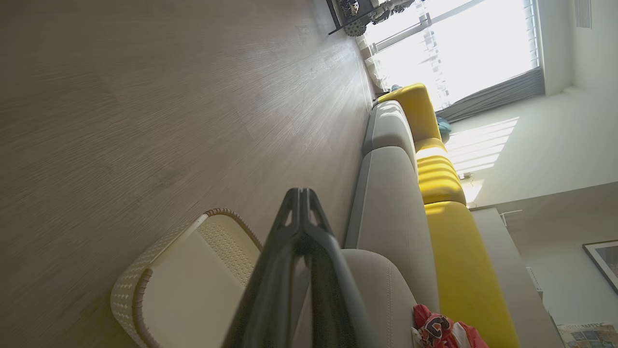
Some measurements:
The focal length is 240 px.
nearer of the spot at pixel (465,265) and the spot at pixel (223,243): spot at pixel (223,243)
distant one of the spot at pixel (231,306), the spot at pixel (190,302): spot at pixel (231,306)
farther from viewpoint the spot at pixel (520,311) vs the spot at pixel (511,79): spot at pixel (511,79)
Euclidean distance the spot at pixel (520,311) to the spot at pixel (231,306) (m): 1.714
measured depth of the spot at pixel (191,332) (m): 0.422
